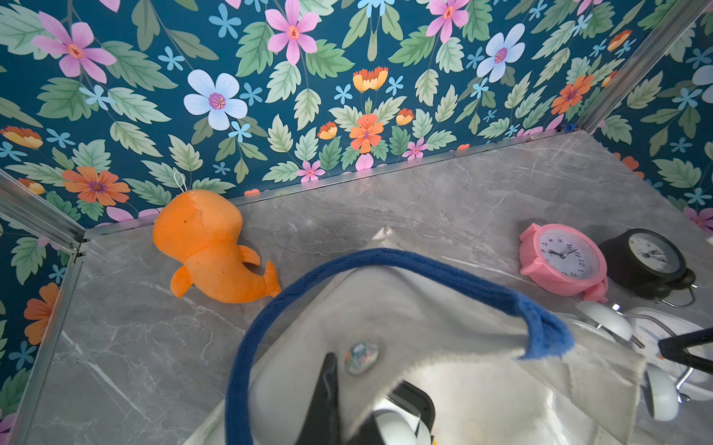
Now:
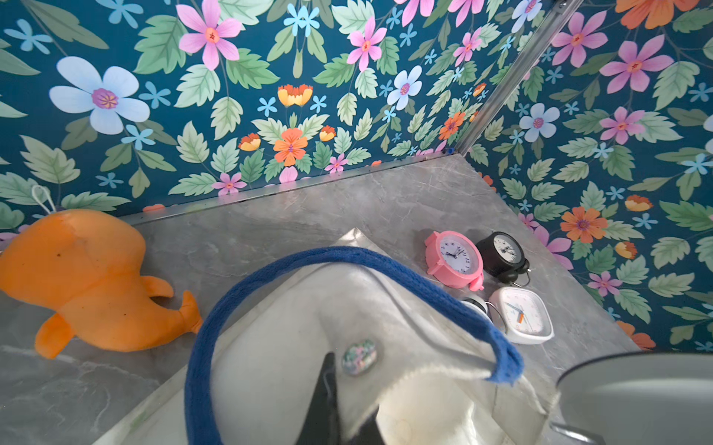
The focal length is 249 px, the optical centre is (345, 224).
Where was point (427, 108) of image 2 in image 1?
[533, 76]
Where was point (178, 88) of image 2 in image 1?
[268, 85]
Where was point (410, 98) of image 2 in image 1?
[508, 66]
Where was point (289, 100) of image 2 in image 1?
[364, 85]
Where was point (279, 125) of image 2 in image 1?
[355, 112]
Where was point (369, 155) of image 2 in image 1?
[454, 138]
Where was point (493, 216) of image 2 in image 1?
[634, 210]
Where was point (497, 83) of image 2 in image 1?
[653, 26]
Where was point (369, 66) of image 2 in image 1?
[453, 35]
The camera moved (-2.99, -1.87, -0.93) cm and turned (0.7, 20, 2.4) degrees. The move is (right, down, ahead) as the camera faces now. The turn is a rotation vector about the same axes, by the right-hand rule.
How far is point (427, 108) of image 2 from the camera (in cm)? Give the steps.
Same point in image 1: (533, 76)
Lens distortion: small, but non-square pixels can throw off triangulation
Estimated depth: about 62.0 cm
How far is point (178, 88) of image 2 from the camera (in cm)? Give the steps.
Same point in image 1: (268, 85)
Lens distortion: small, but non-square pixels can throw off triangulation
Estimated depth: about 33.4 cm
